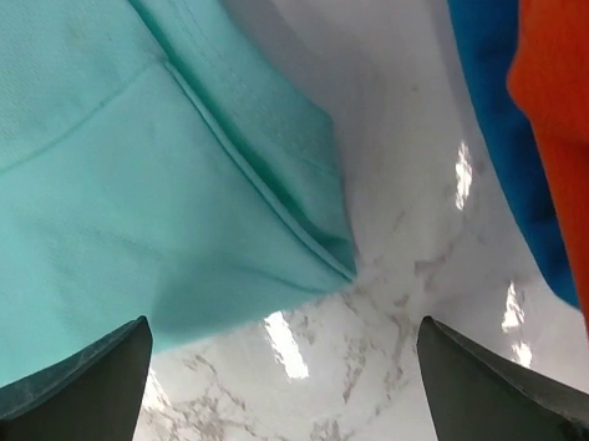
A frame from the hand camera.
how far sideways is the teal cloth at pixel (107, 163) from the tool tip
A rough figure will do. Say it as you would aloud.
fifty-six millimetres left

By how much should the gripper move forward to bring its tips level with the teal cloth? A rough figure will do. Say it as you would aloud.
forty-six millimetres

